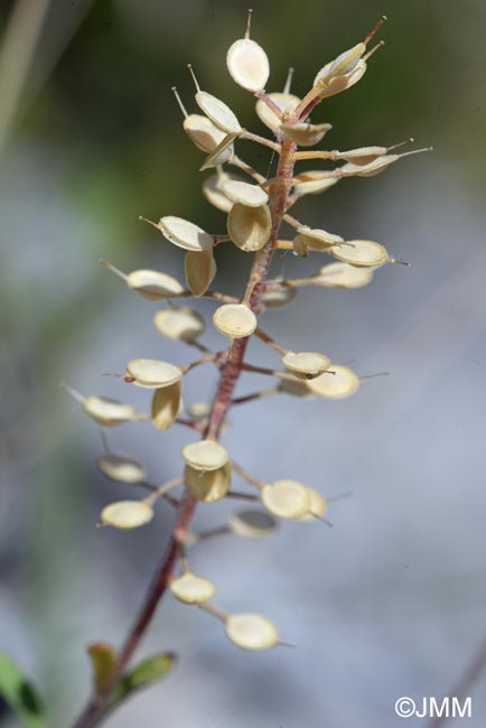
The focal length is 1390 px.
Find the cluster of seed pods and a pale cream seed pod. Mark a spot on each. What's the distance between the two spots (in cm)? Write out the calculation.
Cluster of seed pods: at (239, 311), depth ≈ 10.5 cm
Pale cream seed pod: at (248, 63), depth ≈ 11.1 cm
Offset across the image ≈ 2.0 cm
Depth offset = 11.1 - 10.5 = 0.6 cm
Total distance = sqrt(offset across the image^2 + depth offset^2) = sqrt(2.0^2 + 0.6^2) = 2.1 cm
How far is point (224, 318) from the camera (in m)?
0.10
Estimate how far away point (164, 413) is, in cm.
11.3
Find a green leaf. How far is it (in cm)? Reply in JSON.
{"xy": [141, 678], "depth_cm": 13.5}
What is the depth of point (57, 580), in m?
0.19
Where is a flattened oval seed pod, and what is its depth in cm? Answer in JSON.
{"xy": [361, 253], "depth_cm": 10.8}
